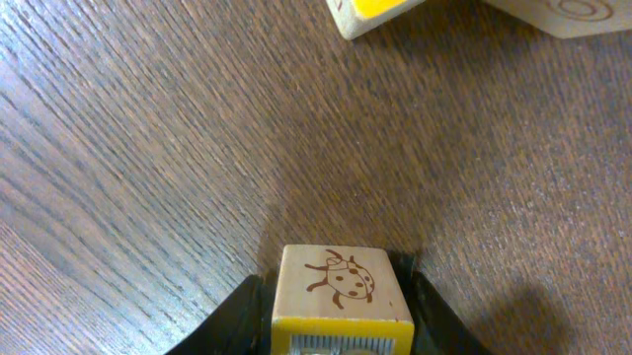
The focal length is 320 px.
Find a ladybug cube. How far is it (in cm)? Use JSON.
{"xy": [341, 314], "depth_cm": 6.9}
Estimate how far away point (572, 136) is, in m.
0.086
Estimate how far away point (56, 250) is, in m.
0.096
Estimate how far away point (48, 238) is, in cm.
9.5
